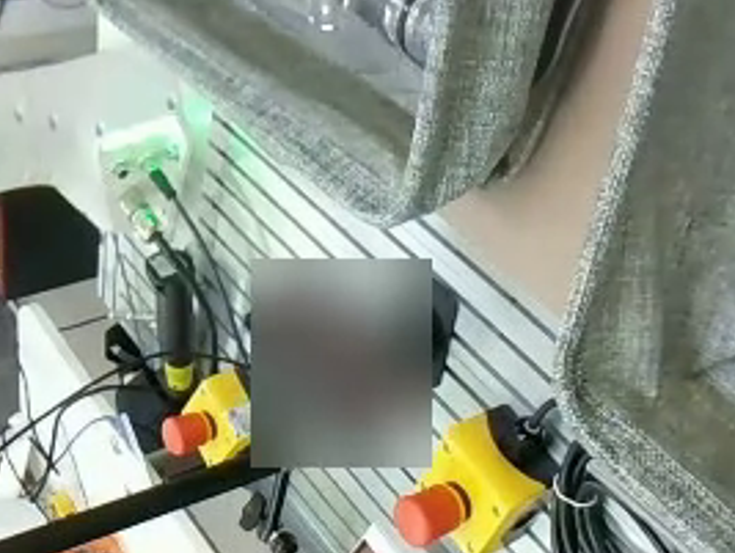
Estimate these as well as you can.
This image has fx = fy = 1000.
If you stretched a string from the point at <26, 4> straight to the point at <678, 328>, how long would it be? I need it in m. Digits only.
2.422
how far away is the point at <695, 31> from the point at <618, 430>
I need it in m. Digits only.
0.136
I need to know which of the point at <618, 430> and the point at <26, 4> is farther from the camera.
point at <26, 4>
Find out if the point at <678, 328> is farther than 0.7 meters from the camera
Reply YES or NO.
NO
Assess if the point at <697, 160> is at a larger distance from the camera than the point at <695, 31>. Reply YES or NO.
YES
